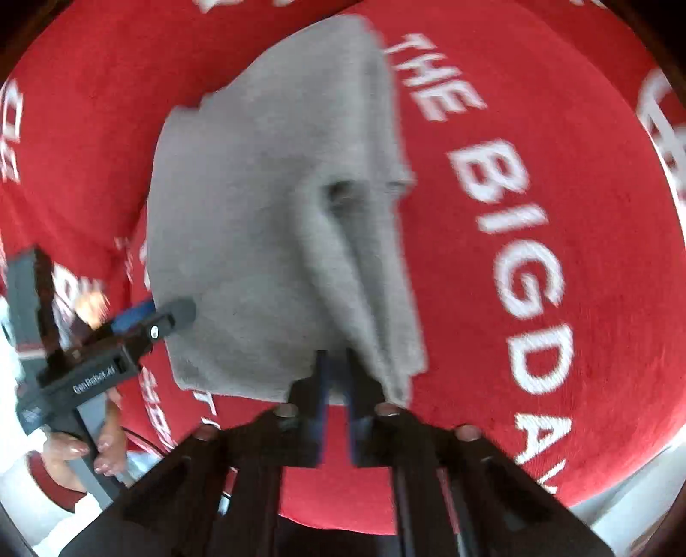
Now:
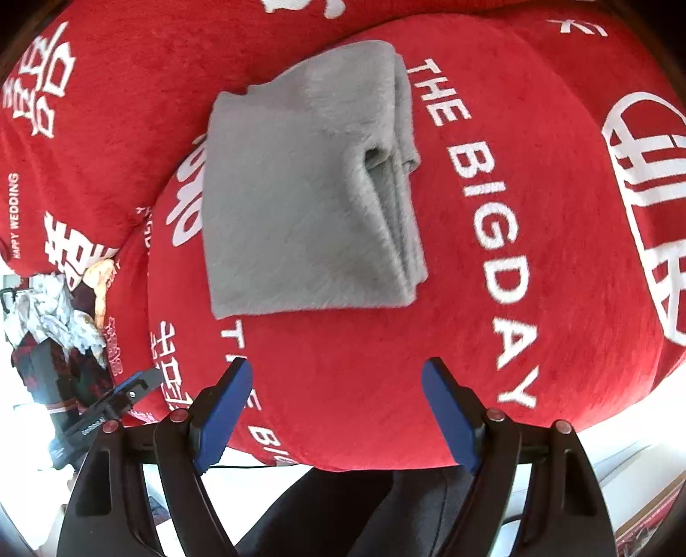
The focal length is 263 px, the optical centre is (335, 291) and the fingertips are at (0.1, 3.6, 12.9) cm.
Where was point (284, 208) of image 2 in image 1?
[230, 267]
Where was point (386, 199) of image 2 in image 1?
[360, 257]
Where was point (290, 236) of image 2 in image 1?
[240, 306]
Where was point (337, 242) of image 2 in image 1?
[298, 323]
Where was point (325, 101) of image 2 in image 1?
[270, 107]
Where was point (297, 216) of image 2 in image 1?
[247, 279]
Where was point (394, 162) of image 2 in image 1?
[368, 196]
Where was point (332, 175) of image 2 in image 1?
[282, 222]
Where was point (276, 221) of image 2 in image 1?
[224, 284]
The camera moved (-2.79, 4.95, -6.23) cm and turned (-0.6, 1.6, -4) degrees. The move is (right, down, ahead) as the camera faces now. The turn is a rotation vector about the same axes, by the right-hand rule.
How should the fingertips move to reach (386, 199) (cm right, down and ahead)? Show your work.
Same point in image 1: (360, 257)
Lens distortion: too large to triangulate
Depth by eye ≈ 17.5 cm
Right of the camera ≈ 3.6 cm
Down from the camera ≈ -6.5 cm
From the fingertips = (right, down, depth) - fingertips = (3.6, -6.5, 17.5) - (0.1, 3.6, 12.9) = (3.5, -10.1, 4.6) cm
Between the fingers? no
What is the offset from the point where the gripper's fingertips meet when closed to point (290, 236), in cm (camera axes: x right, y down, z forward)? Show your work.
Same point in image 1: (240, 306)
Lens distortion: small
Corrected for the turn = (240, 306) rotated by (0.6, -1.6, 4) degrees = (231, 296)
Parallax in y = 296 - 236 = 60 px
Pixels from centre = 296 - 291 = 5 px
Depth = (focal length × move down - pixels from centre × move ahead) / parallax = (263 × 4.95 - 5 × (-6.23)) / 60 = (1301.85 - (-31.15)) / 60 = 1333 / 60 = 22.2 cm
Right of the camera ≈ -3.9 cm
Down from the camera ≈ -4.8 cm
From the fingertips = (right, down, depth) - fingertips = (-3.9, -4.8, 22.2) - (0.1, 3.6, 12.9) = (-4.0, -8.4, 9.3) cm
Between the fingers? no
